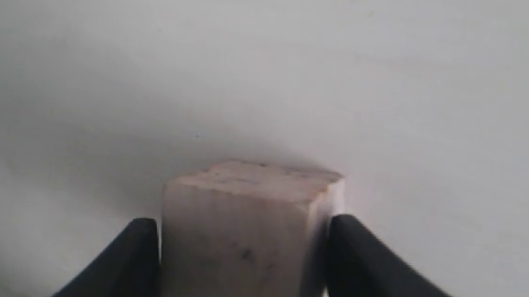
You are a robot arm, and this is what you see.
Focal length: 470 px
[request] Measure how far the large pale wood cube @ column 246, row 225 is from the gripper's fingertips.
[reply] 0.7 in
